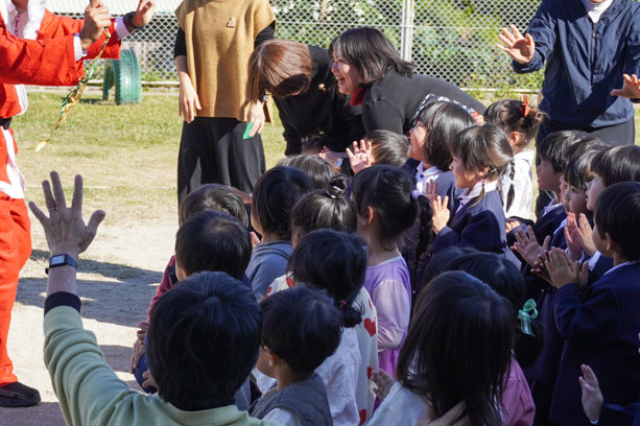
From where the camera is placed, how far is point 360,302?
3197 millimetres

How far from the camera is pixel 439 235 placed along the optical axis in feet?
13.5

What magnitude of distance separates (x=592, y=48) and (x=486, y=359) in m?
3.43

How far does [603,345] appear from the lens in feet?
10.5

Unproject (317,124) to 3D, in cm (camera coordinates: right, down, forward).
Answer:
(-1, -50, 586)

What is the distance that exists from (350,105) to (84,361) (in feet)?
12.0

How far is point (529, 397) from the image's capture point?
2.88 metres

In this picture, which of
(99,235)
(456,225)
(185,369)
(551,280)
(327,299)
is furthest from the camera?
(99,235)

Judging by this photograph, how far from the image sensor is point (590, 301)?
3.19m

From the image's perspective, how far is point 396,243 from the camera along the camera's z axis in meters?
3.83

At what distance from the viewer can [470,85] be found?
1595 cm

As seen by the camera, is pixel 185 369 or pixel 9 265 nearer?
pixel 185 369

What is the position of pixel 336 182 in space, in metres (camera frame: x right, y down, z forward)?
(0.07, -0.13, 4.49)

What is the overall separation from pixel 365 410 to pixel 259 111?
121 inches

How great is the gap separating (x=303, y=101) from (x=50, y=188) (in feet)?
11.0

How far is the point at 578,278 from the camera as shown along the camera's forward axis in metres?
3.31

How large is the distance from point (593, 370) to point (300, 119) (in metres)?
2.95

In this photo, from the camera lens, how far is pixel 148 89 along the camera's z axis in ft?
52.6

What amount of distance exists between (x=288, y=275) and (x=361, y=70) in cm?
230

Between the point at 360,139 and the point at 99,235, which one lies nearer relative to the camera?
the point at 360,139

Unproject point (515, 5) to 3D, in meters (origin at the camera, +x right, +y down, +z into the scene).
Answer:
(3.09, -3.28, 16.11)

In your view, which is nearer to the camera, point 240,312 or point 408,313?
point 240,312

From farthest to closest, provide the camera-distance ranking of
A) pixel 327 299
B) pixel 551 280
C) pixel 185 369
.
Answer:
1. pixel 551 280
2. pixel 327 299
3. pixel 185 369
